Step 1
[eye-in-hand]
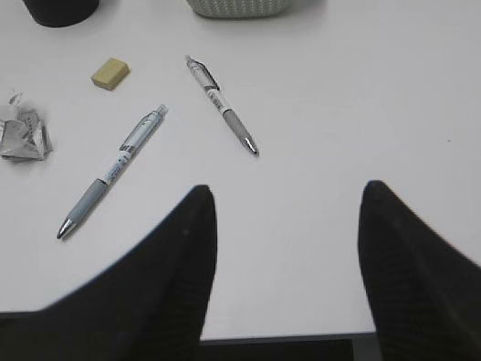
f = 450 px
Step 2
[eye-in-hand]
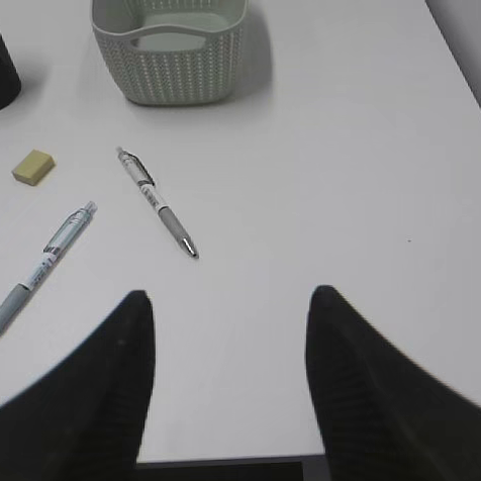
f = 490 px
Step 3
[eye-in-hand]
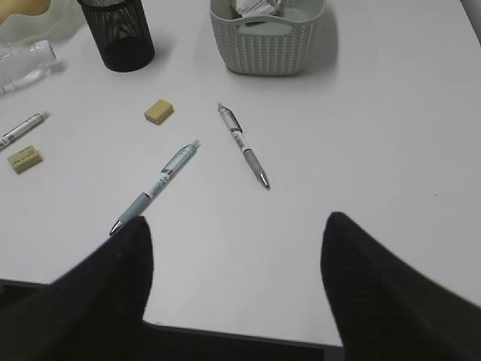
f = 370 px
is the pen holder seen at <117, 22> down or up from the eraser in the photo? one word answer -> up
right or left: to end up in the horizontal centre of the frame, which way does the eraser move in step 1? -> right
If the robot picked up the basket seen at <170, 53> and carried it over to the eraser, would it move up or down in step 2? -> down
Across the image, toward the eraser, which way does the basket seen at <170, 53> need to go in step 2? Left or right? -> left
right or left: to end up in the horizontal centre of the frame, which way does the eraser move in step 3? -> right
